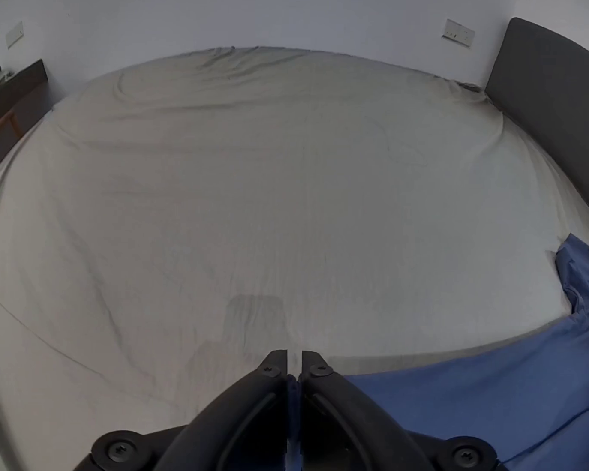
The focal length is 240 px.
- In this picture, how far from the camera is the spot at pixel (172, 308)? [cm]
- roughly 20.3 centimetres
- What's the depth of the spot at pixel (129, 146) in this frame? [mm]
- roughly 355 millimetres
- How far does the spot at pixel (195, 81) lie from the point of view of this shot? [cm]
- roughly 54.6 centimetres
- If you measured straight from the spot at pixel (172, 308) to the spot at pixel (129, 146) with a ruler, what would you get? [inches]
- roughly 12.9 inches
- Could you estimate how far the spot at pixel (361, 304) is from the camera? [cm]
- roughly 21.8 centimetres
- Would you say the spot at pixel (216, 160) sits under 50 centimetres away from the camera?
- yes
